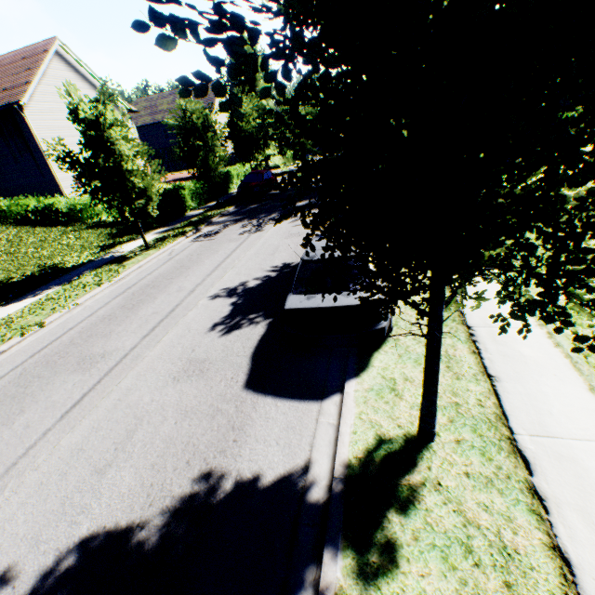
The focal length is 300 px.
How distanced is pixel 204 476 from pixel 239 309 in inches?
170

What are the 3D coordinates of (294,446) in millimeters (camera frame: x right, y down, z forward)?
(-45, 2049, 4086)

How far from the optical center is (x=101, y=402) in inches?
214

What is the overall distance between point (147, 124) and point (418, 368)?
186 ft

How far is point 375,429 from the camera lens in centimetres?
400

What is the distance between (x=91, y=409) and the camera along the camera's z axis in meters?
5.30

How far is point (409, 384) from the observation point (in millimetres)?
4570

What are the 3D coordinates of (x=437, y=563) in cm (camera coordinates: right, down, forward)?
(128, 244, 272)

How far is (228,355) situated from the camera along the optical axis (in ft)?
19.9

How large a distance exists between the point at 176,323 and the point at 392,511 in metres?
6.23

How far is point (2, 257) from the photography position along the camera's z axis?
1445 cm

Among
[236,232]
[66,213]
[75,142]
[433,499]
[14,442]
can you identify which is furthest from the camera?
[75,142]

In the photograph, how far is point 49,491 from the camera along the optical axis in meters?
4.05

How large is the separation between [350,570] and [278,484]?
118cm

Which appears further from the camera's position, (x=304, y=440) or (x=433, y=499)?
(x=304, y=440)

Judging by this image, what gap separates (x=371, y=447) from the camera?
12.4ft

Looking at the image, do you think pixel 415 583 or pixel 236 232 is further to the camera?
pixel 236 232

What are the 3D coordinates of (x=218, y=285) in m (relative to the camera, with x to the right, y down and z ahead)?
(-2.45, -0.36, 9.17)

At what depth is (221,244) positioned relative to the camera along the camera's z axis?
1306 centimetres

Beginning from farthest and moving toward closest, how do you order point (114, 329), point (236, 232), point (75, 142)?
point (75, 142)
point (236, 232)
point (114, 329)

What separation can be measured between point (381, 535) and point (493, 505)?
1.19 meters

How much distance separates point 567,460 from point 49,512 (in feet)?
20.5

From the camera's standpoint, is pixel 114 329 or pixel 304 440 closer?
pixel 304 440
